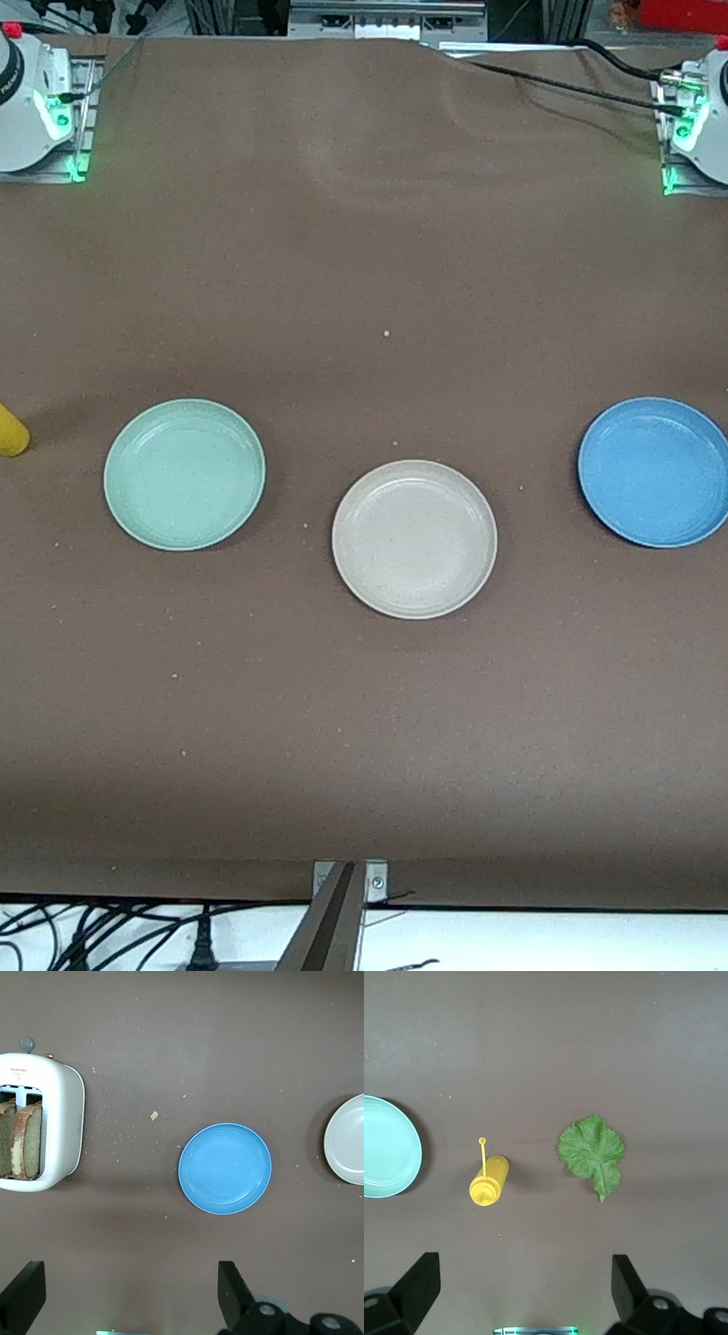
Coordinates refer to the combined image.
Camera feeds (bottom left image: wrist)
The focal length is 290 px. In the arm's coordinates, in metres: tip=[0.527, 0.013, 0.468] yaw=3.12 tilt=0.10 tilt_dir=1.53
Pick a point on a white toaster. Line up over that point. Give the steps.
White toaster: at (69, 1122)
Going straight down, the gripper lands at: (146, 1144)
Gap right in the picture ≈ -0.130 m
Gap up in the picture ≈ 0.057 m
Picture right, in the arm's axes = (cos(yaw), sin(yaw)) = (cos(3.12), sin(3.12)) = (-1.000, 0.022)
Picture up, in the arm's axes = (-sin(yaw), cos(yaw)) = (-0.022, -1.000)
Move = gap right × picture right + gap up × picture up = -0.130 × (-1.000, 0.022) + 0.057 × (-0.022, -1.000) = (0.129, -0.060) m
Goal = tip + move = (0.527, 0.013) + (0.129, -0.060) = (0.656, -0.047) m
Distance to move = √(0.129² + (-0.060)²) = 0.142 m
Lined up before moving (within 0.02 m)? 0.142 ≥ 0.02, so no
